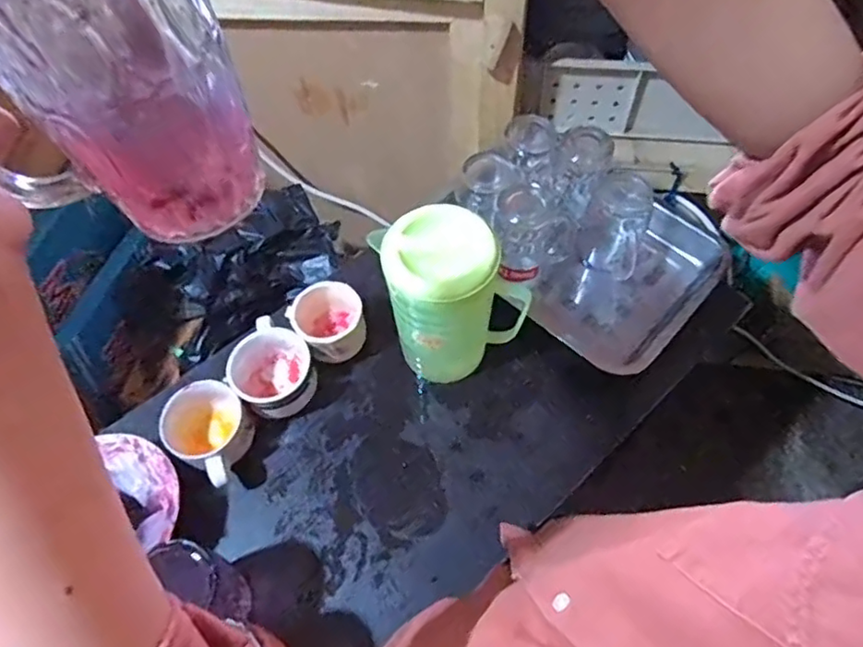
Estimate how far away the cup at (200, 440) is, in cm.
63.0
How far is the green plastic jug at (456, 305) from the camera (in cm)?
63.7
